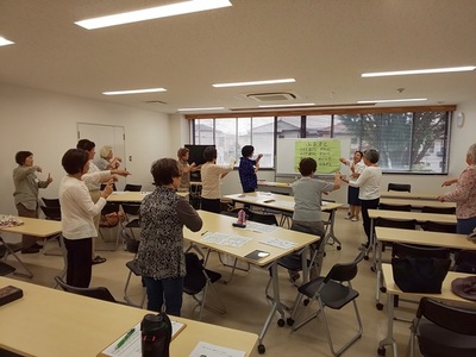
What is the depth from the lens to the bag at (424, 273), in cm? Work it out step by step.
Edges: (391, 266), (449, 269)
Real size parallel to the image plane ≈ 38.7 cm
Size in pixels = sqrt((449 - 391)^2 + (269 - 266)^2) = 58 px
Focal length ≈ 270 px
Distance from the camera = focal length * real size / size in pixels = 270 * 38.7 / 58 = 180.2 cm
